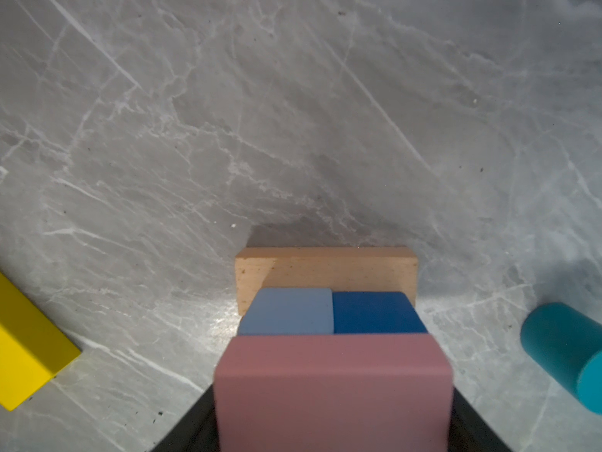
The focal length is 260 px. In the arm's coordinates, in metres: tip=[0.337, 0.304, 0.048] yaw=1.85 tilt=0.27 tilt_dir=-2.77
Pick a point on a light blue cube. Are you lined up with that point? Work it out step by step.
Light blue cube: at (288, 316)
Where the gripper would land: (328, 371)
Gap right in the picture ≈ -0.013 m
Gap up in the picture ≈ 0.023 m
Picture right, in the arm's axes = (cos(yaw), sin(yaw)) = (cos(1.85), sin(1.85)) = (-0.276, 0.961)
Picture up, in the arm's axes = (-sin(yaw), cos(yaw)) = (-0.961, -0.276)
Move = gap right × picture right + gap up × picture up = -0.013 × (-0.276, 0.961) + 0.023 × (-0.961, -0.276) = (-0.019, -0.019) m
Target = tip + move = (0.337, 0.304) + (-0.019, -0.019) = (0.318, 0.285) m
Distance to move = √((-0.019)² + (-0.019)²) = 0.027 m
Lined up (within 0.02 m)? 0.027 ≥ 0.02, so no
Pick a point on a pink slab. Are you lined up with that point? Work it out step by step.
Pink slab: at (332, 383)
Where the gripper would land: (328, 371)
Gap right in the picture ≈ 0.002 m
Gap up in the picture ≈ 0.018 m, after correcting for the viewing angle (in raw pixels, the point is below the landing spot)
Picture right, in the arm's axes = (cos(yaw), sin(yaw)) = (cos(1.85), sin(1.85)) = (-0.276, 0.961)
Picture up, in the arm's axes = (-sin(yaw), cos(yaw)) = (-0.961, -0.276)
Move = gap right × picture right + gap up × picture up = 0.002 × (-0.276, 0.961) + 0.018 × (-0.961, -0.276) = (-0.018, -0.003) m
Target = tip + move = (0.337, 0.304) + (-0.018, -0.003) = (0.319, 0.301) m
Distance to move = √((-0.018)² + (-0.003)²) = 0.018 m
Lined up (within 0.02 m)? 0.018 < 0.02, so yes
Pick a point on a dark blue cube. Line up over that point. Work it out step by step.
Dark blue cube: at (376, 314)
Where the gripper would land: (328, 371)
Gap right in the picture ≈ 0.017 m
Gap up in the picture ≈ 0.021 m
Picture right, in the arm's axes = (cos(yaw), sin(yaw)) = (cos(1.85), sin(1.85)) = (-0.276, 0.961)
Picture up, in the arm's axes = (-sin(yaw), cos(yaw)) = (-0.961, -0.276)
Move = gap right × picture right + gap up × picture up = 0.017 × (-0.276, 0.961) + 0.021 × (-0.961, -0.276) = (-0.025, 0.011) m
Target = tip + move = (0.337, 0.304) + (-0.025, 0.011) = (0.312, 0.315) m
Distance to move = √((-0.025)² + 0.011²) = 0.027 m
Lined up before the move (within 0.02 m)? 0.027 ≥ 0.02, so no
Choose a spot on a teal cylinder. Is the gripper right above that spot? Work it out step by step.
Teal cylinder: at (588, 358)
Where the gripper would land: (328, 371)
Gap right in the picture ≈ 0.099 m
Gap up in the picture ≈ 0.002 m
Picture right, in the arm's axes = (cos(yaw), sin(yaw)) = (cos(1.85), sin(1.85)) = (-0.276, 0.961)
Picture up, in the arm's axes = (-sin(yaw), cos(yaw)) = (-0.961, -0.276)
Move = gap right × picture right + gap up × picture up = 0.099 × (-0.276, 0.961) + 0.002 × (-0.961, -0.276) = (-0.029, 0.095) m
Target = tip + move = (0.337, 0.304) + (-0.029, 0.095) = (0.308, 0.399) m
Distance to move = √((-0.029)² + 0.095²) = 0.099 m
Lined up (within 0.02 m)? 0.099 ≥ 0.02, so no
